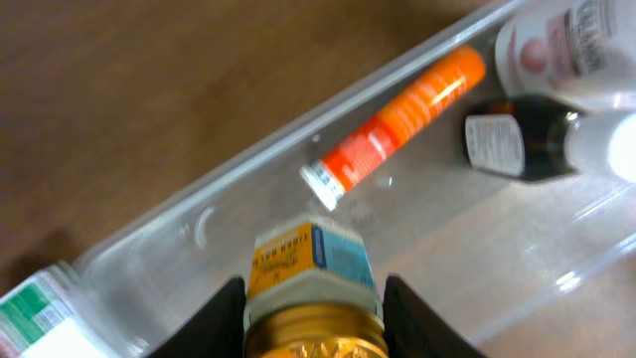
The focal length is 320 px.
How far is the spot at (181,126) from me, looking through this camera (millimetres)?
230 mm

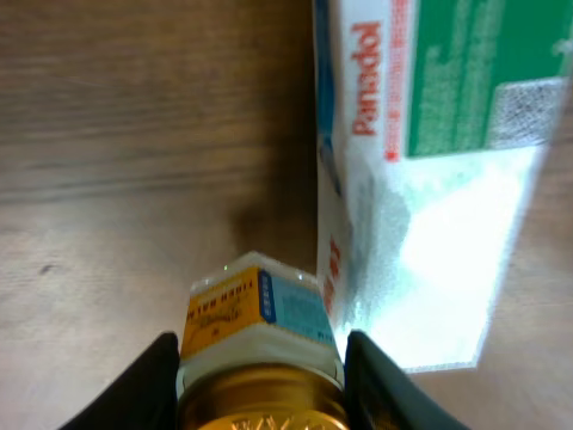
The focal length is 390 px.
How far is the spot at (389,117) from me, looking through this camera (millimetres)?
80 mm

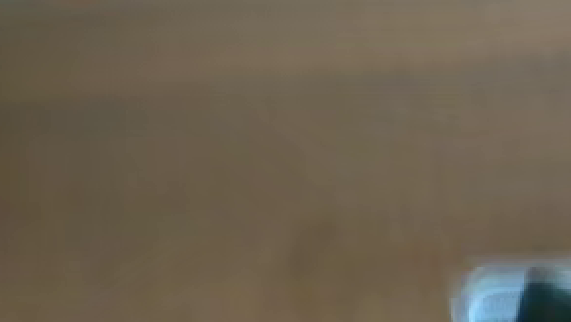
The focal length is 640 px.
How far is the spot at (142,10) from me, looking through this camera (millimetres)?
581 mm

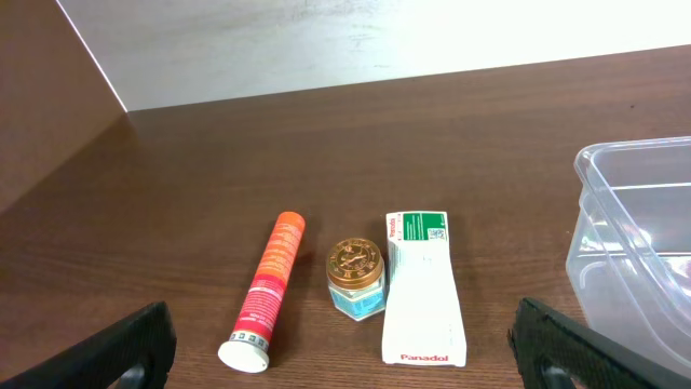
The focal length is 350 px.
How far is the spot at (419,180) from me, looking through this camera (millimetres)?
377 mm

